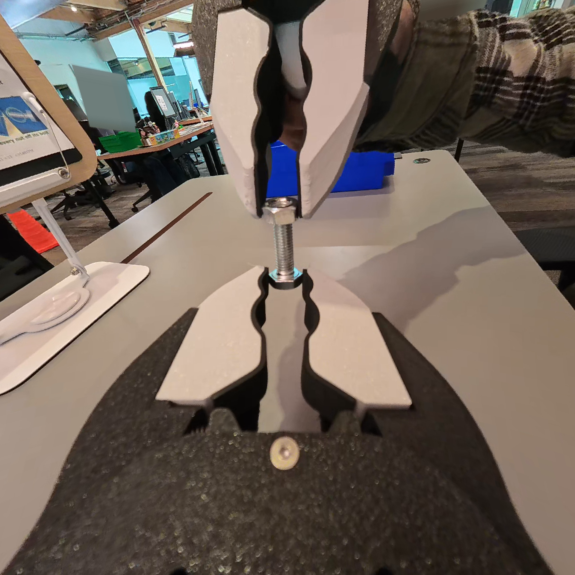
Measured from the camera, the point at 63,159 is 30.9 centimetres away.
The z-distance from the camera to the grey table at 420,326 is 22.5 centimetres.
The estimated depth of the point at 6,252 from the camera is 89.6 centimetres.
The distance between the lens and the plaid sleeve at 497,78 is 17.7 centimetres.
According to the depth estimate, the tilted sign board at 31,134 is 28.5 centimetres from the camera.
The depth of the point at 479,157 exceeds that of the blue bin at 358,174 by 201.0 centimetres.
